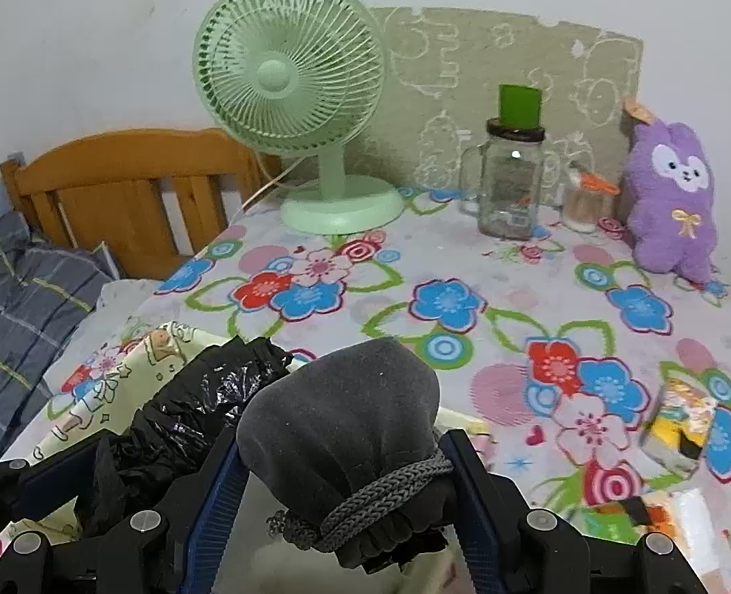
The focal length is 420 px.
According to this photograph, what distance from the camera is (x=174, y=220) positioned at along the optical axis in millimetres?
835

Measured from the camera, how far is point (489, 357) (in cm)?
33.8

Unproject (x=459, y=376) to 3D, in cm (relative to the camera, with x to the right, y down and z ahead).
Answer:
(7.5, 6.2, 32.4)

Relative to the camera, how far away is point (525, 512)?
7.5 cm

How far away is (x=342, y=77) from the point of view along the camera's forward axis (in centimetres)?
38.4

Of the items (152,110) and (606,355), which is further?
(152,110)

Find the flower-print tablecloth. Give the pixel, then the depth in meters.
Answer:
[584, 287], 0.416 meters

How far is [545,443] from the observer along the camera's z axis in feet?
0.873

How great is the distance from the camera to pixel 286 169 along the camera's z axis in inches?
27.64

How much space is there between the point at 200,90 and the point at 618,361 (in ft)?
1.721

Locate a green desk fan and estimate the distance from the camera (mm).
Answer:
(291, 76), 378 mm

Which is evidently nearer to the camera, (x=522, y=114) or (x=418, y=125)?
(x=522, y=114)

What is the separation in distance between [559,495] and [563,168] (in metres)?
0.486

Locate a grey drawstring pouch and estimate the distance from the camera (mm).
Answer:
(346, 424), 98 mm

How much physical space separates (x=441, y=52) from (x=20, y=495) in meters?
0.636

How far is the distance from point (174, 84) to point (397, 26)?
0.418m

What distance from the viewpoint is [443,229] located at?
52.7cm

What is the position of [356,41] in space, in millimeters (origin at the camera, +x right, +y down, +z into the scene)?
(-5, -255, 361)

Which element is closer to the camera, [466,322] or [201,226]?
[466,322]

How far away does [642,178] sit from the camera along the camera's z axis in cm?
44.1
